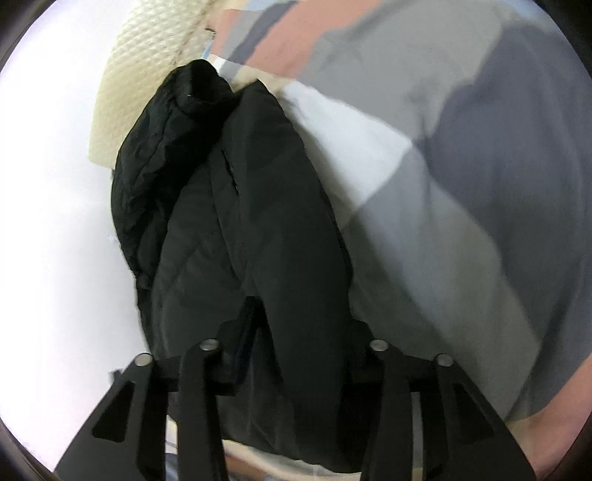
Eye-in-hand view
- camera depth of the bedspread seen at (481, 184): 7 centimetres
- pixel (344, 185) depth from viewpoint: 13 centimetres
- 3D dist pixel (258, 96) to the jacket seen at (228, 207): 11 centimetres
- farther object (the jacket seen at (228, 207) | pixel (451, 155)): the jacket seen at (228, 207)
